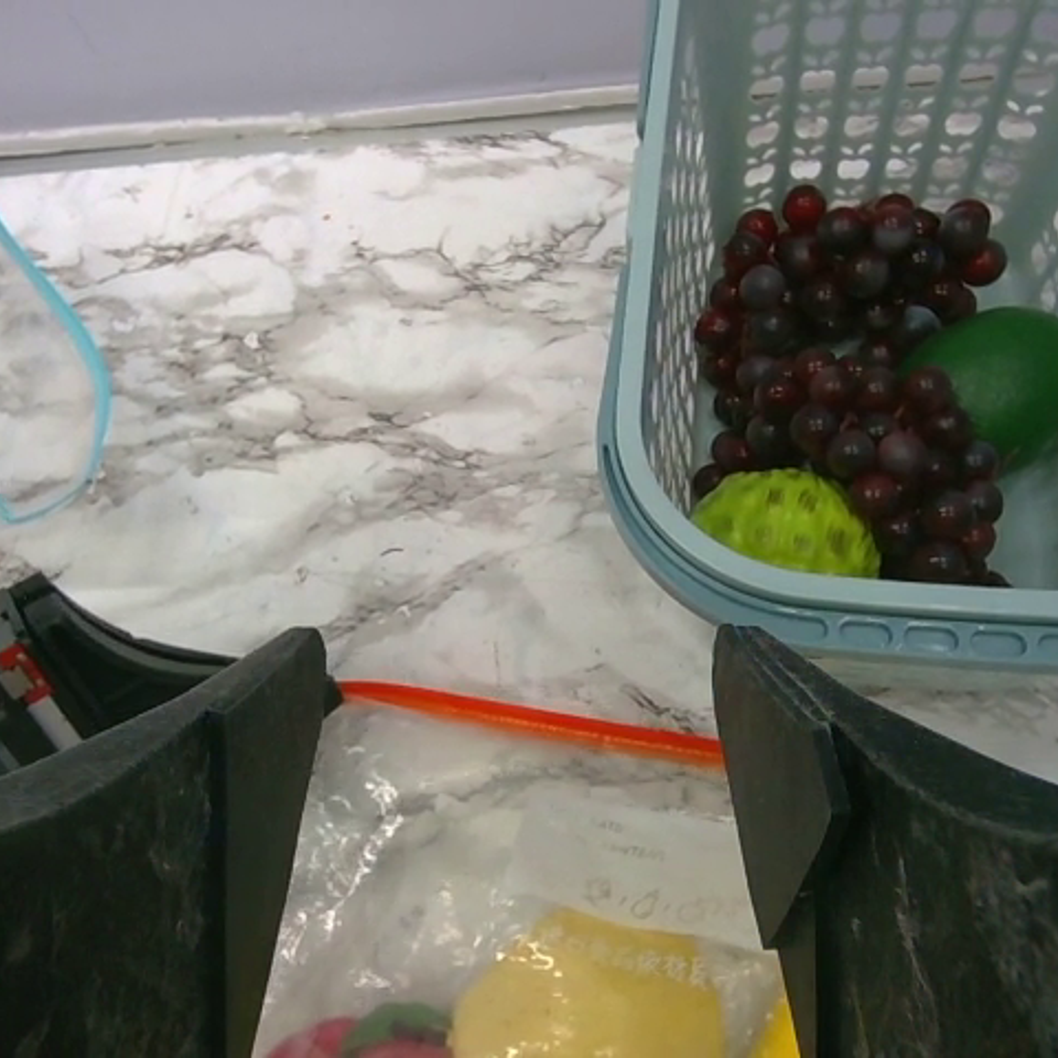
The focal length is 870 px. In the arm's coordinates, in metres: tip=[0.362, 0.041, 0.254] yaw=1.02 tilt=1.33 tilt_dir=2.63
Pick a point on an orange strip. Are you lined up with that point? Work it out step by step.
Orange strip: pixel (512, 717)
Spot straight below the gripper: (617, 811)
Gap right in the picture ≈ -0.045 m
Gap up in the picture ≈ 0.043 m
Picture right, in the arm's axes = (cos(yaw), sin(yaw)) = (cos(1.02), sin(1.02)) = (0.523, 0.852)
Picture up, in the arm's axes = (-sin(yaw), cos(yaw)) = (-0.852, 0.523)
Move = gap right * picture right + gap up * picture up = -0.045 * (0.523, 0.852) + 0.043 * (-0.852, 0.523) = (-0.060, -0.016) m
Target = tip + move = (0.362, 0.041) + (-0.060, -0.016) = (0.302, 0.025) m
Distance to move = sqrt((-0.060)^2 + (-0.016)^2) = 0.062 m
Lined up (within 0.02 m)? 0.062 >= 0.02, so no
